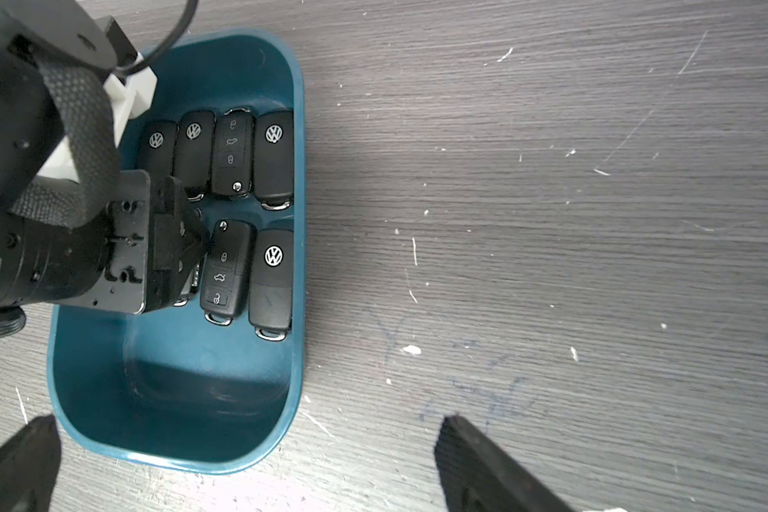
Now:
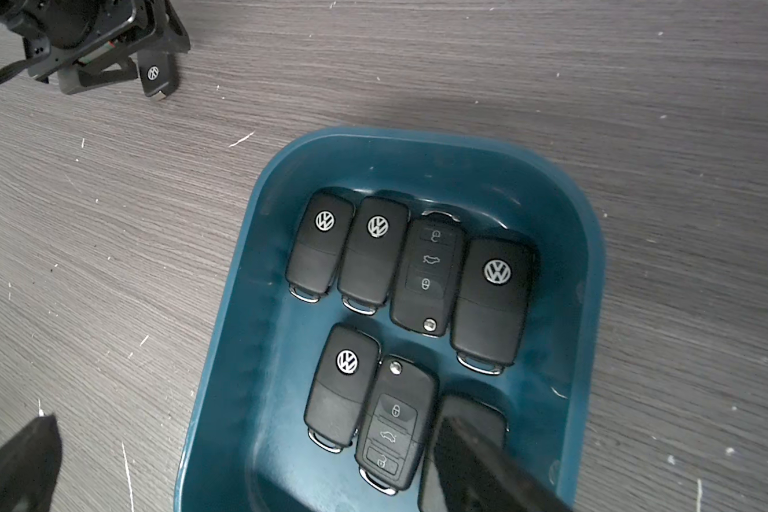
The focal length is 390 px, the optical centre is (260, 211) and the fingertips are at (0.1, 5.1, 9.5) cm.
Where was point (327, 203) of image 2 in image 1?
[156, 127]
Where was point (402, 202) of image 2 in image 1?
[213, 113]
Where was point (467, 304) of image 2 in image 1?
[259, 163]
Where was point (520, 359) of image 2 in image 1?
[295, 187]
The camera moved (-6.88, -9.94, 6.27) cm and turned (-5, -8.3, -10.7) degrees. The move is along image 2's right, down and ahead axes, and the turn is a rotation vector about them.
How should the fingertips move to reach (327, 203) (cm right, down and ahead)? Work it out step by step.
Same point in image 1: (156, 127)
Lens distortion: small
With the camera's turn undone = (156, 127) rotated by (5, 8.3, 10.7) degrees = (233, 81)
Disparity in y = 81 - 203 = -122 px
Pixels from centre = 81 - 211 = -130 px
Depth = (focal length * move down - pixels from centre * move ahead) / disparity = (390 * (-9.94) - (-130) * 6.27) / (-122) = (-3876.6 - (-815.1)) / (-122) = -3061.5 / (-122) = 25.1 cm
Right of the camera = (x - centre x) * depth / focal length = (327 - 260) * 25.1 / 390 = 4.3 cm
Down from the camera = (y - centre y) * depth / focal length = (203 - 211) * 25.1 / 390 = -0.5 cm
Offset = (right, down, depth) - fingertips = (4.3, -0.5, 25.1) - (0.1, 5.1, 9.5) = (4.2, -5.6, 15.6) cm
Would closing now pinch that exact spot? no
